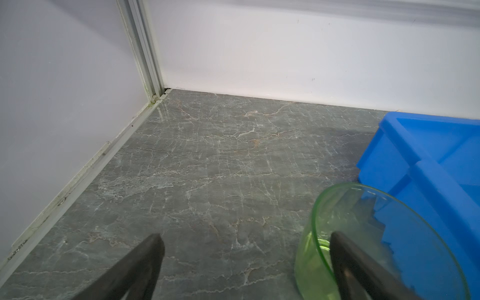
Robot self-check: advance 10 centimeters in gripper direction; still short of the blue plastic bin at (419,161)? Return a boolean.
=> False
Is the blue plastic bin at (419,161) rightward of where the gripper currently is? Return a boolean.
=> True
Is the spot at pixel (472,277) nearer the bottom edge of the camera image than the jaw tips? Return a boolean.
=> True
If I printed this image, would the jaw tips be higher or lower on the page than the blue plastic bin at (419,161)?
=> Lower
